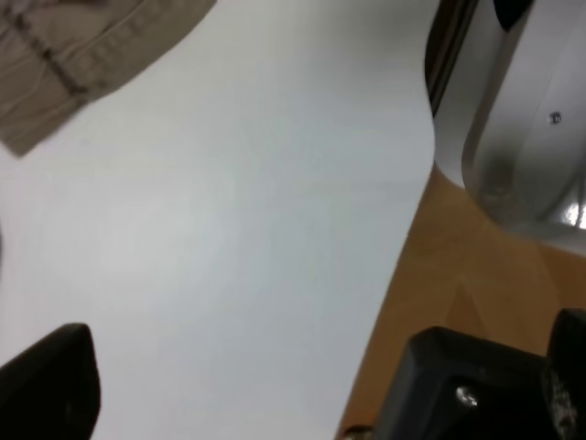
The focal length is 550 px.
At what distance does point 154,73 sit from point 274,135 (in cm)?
6.4

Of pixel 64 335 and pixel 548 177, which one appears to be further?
pixel 548 177

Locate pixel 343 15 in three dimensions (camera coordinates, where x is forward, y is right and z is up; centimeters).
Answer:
(25.9, 2.1, 9.6)

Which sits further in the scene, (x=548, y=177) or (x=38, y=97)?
(x=548, y=177)

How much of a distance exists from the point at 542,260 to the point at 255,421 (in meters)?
1.025

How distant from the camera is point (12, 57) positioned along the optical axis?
0.253m

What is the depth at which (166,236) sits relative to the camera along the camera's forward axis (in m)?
0.294

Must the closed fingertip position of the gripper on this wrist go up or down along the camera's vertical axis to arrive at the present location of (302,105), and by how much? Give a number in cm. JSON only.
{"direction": "up", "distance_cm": 8.8}

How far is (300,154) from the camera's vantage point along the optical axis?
279 millimetres

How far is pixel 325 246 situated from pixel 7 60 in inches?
6.86

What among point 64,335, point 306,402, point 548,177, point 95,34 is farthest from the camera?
point 548,177

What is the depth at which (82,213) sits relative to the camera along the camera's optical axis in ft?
0.951

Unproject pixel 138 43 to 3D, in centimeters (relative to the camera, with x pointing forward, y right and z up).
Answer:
(25.9, -7.3, 8.3)

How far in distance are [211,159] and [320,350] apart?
123mm

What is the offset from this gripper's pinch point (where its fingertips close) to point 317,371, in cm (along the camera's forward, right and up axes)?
(19.5, 0.8, -5.5)

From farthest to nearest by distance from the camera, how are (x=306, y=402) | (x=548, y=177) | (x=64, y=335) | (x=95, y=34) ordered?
(x=548, y=177), (x=306, y=402), (x=95, y=34), (x=64, y=335)

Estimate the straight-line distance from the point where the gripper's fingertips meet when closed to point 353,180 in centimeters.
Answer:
16.9

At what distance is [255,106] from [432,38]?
9.3cm

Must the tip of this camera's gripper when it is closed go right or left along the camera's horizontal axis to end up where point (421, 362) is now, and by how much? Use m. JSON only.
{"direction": "right", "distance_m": 0.053}

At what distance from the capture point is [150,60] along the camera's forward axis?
26.4 cm

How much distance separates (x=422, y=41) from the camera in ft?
0.859

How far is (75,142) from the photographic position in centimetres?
27.8

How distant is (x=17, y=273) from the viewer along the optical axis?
30.1cm

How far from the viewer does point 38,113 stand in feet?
0.857

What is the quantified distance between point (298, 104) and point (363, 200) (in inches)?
2.33

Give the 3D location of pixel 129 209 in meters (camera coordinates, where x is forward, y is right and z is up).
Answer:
(0.289, -0.087, 0.007)
